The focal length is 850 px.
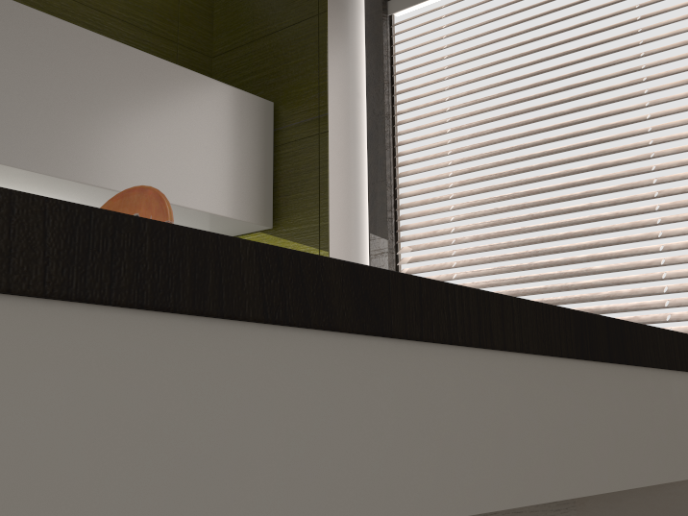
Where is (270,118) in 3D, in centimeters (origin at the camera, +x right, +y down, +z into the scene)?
(-24, -46, 281)

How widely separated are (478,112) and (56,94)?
121 centimetres

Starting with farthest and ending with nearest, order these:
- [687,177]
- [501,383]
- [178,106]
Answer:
[178,106], [687,177], [501,383]

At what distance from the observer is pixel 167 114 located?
8.09 feet

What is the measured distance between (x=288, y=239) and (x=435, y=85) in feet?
31.5

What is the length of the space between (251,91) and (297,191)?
0.45 meters

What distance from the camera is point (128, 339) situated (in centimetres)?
48

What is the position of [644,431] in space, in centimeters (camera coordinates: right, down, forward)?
(36, 21, 105)

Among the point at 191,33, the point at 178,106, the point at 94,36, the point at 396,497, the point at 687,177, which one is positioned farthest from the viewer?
the point at 191,33

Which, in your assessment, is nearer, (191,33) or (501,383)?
(501,383)

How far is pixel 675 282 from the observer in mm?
12012

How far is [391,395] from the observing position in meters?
0.67

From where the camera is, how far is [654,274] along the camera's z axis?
216cm

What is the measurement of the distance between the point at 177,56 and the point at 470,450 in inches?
98.2

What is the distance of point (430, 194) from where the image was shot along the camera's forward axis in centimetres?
1157

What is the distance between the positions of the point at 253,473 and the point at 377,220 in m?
2.18

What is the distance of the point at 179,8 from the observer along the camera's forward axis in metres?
3.01

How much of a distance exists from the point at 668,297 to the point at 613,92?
306 cm

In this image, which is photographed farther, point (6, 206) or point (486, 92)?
point (486, 92)

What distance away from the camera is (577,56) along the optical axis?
12.4 m

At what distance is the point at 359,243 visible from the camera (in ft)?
8.94

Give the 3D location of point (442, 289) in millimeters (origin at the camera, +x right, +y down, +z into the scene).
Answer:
(84, 27, 734)

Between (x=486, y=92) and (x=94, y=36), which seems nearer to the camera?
(x=94, y=36)
